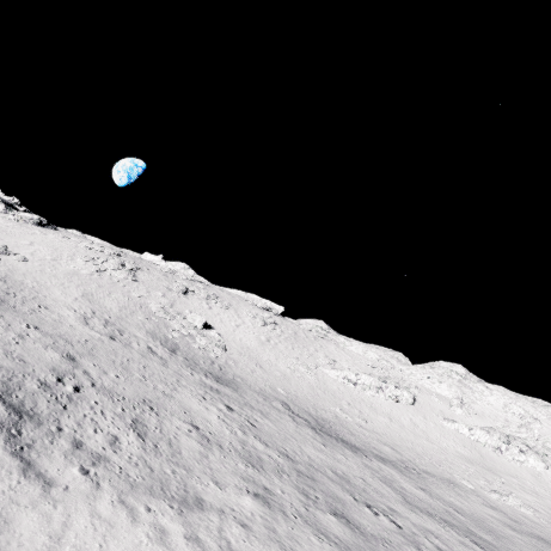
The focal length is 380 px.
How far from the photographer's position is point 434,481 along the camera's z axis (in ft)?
101

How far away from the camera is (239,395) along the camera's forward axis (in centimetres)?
3068

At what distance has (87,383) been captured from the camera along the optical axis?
782 inches

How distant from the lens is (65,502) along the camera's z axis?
11354 mm

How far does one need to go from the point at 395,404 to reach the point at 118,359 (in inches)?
1391

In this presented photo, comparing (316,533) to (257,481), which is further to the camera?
(257,481)

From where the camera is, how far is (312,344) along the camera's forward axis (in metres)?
56.9

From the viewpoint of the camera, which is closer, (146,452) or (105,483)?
(105,483)

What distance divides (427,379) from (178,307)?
39.8 meters

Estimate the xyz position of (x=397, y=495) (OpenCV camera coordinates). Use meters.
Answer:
(7.47, 13.55, 22.39)

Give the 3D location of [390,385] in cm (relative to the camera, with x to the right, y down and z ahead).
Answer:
(1515, 1474, 4906)

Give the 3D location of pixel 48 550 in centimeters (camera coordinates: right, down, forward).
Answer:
(-578, 706, 954)

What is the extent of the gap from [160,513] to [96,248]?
50657 mm

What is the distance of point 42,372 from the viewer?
18.8 metres

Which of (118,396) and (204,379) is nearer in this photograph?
(118,396)

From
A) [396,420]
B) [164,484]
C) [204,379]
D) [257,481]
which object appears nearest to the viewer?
[164,484]

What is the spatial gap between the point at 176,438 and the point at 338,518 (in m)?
8.30

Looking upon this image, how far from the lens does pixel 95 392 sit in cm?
1915

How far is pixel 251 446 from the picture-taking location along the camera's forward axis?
20.5 meters

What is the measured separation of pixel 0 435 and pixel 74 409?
3785mm

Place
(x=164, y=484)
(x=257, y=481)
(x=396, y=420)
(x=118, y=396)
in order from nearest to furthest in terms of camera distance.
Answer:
1. (x=164, y=484)
2. (x=257, y=481)
3. (x=118, y=396)
4. (x=396, y=420)

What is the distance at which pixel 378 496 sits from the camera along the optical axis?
20.7 meters

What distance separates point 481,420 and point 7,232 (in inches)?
2606
